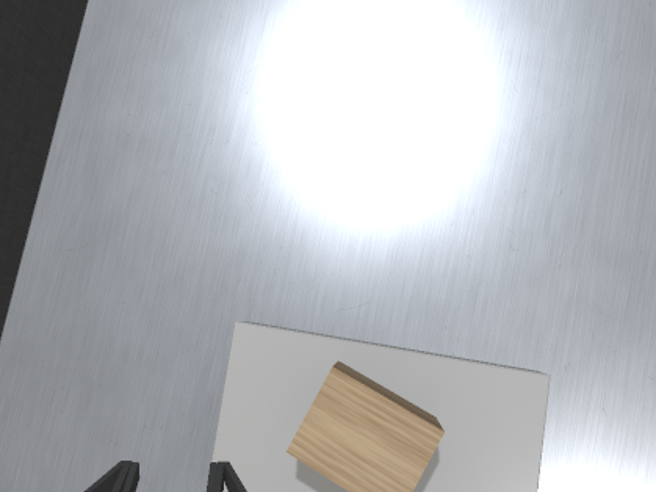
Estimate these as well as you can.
Query: Report the depth value at pixel (216, 234).
Result: About 12.9 in from the camera.
Query: Checking: how far is the block near (367, 439) from my camera right now?
Result: That's 9.7 in.
Query: In this photo, does pixel (248, 170) lie less than 18 in from the point the shot was taken from?
Result: Yes
